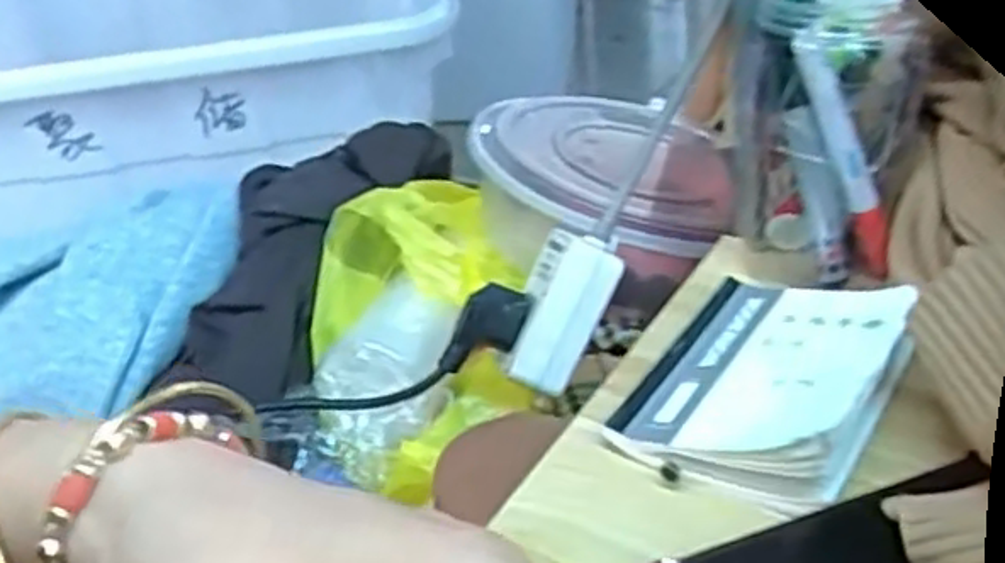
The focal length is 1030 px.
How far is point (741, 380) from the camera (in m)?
0.451
